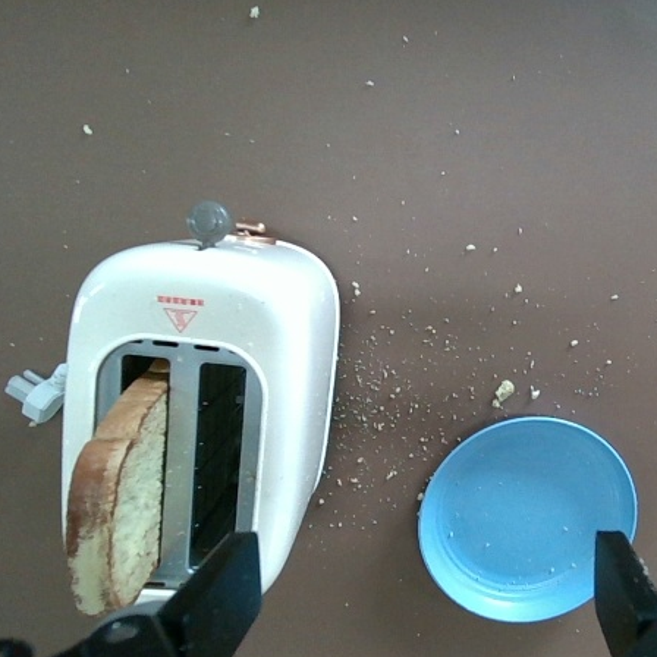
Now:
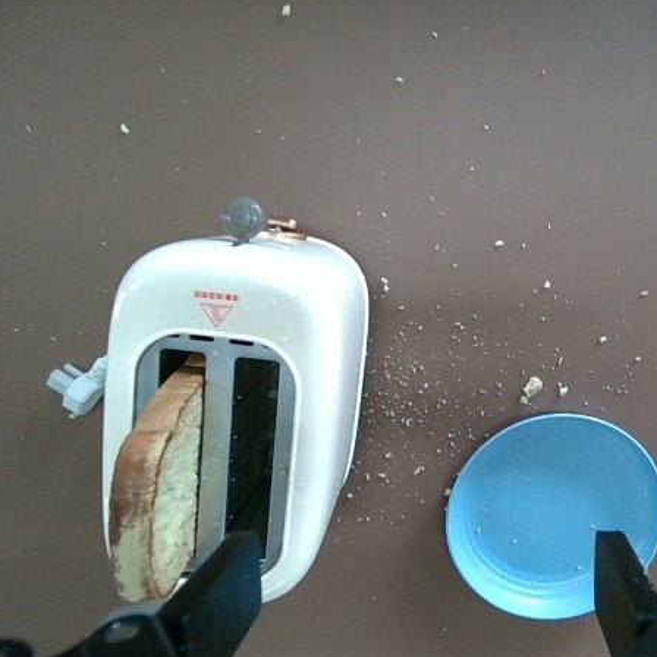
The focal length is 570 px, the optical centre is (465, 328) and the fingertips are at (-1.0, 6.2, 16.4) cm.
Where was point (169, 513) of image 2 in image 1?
[131, 523]
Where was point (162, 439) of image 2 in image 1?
[122, 447]
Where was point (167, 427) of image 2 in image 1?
[129, 435]
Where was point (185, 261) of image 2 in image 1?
[148, 266]
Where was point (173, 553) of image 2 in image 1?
[135, 563]
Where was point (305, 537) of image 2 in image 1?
[274, 544]
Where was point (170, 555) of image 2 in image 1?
[132, 565]
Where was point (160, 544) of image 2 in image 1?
[121, 555]
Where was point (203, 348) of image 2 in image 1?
[167, 353]
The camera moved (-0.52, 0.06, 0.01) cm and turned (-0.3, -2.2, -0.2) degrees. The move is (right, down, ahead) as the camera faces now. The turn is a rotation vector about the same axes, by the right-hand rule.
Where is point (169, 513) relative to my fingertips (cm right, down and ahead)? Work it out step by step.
In image 1: (131, 523)
Lens distortion: small
Without the rotation = (131, 523) rotated by (0.3, 2.2, 0.2) degrees = (160, 514)
Parallax in x = 160 - 169 = -9 px, too small to triangulate
Depth ≈ 29.5 cm
Right of the camera ≈ -15.5 cm
Down from the camera ≈ 9.7 cm
Offset = (right, down, depth) - fingertips = (-15.5, 9.7, 29.5) - (-1.0, 6.2, 16.4) = (-14.5, 3.5, 13.1) cm
Between the fingers? no
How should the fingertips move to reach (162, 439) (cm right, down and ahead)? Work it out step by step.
In image 1: (122, 447)
Lens distortion: small
Without the rotation = (122, 447) rotated by (0.3, 2.2, 0.2) degrees = (151, 440)
Parallax in x = 151 - 162 = -11 px
Pixels from centre = 151 - 465 = -314 px
Depth = (focal length · move right - pixels from centre · move ahead) / parallax = (570 · (-0.52) - (-314) · 0.01) / (-11) = (-296.4 - (-3.14)) / (-11) = -293.26 / (-11) = 26.7 cm
Right of the camera ≈ -14.4 cm
Down from the camera ≈ 5.2 cm
Offset = (right, down, depth) - fingertips = (-14.4, 5.2, 26.7) - (-1.0, 6.2, 16.4) = (-13.4, -1.0, 10.3) cm
Between the fingers? no
